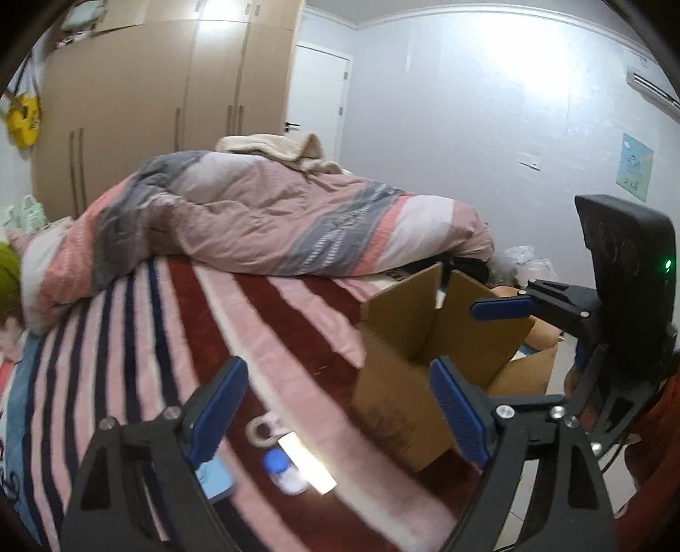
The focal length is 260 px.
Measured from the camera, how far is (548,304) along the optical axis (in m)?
0.153

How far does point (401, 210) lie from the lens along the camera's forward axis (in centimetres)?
67.2

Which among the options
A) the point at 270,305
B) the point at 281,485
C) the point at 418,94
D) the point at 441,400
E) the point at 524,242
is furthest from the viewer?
the point at 418,94

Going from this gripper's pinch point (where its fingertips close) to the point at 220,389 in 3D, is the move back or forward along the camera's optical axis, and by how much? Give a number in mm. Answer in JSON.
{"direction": "back", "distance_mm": 42}

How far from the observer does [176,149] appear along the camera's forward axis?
1.424 m

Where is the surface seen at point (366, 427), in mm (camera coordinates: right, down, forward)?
(37, 186, 309)

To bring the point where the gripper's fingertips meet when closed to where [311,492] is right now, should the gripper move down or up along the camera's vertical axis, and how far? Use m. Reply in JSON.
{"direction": "down", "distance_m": 0.198}

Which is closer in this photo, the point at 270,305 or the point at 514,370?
the point at 514,370

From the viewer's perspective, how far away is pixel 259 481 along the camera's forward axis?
0.229 m

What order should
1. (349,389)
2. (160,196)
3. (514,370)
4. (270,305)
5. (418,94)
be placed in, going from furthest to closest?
(418,94)
(160,196)
(270,305)
(349,389)
(514,370)

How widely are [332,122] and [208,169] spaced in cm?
259.2

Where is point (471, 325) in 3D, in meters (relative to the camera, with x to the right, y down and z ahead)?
(0.182, 0.052, 0.319)

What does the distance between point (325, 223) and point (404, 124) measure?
2.137 metres

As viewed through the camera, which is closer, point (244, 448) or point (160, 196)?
point (244, 448)

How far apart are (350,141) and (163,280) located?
2.809m

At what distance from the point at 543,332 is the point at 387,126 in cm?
252.7

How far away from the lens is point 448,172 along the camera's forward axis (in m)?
1.944

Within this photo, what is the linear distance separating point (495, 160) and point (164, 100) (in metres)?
2.497

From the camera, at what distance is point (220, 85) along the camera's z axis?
1342 millimetres

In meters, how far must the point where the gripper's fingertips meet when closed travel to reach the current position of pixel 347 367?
0.278

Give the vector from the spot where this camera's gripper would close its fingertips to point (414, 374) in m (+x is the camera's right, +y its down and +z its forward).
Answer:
(0.059, 0.032, 0.055)

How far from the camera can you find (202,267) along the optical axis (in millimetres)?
631

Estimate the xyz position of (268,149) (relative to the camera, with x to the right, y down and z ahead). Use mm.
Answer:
(-244, -485, 801)

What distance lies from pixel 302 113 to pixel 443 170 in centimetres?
162.7

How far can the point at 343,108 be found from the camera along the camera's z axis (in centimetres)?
261.7

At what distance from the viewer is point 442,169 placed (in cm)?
198.3

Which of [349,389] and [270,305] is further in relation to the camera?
[270,305]
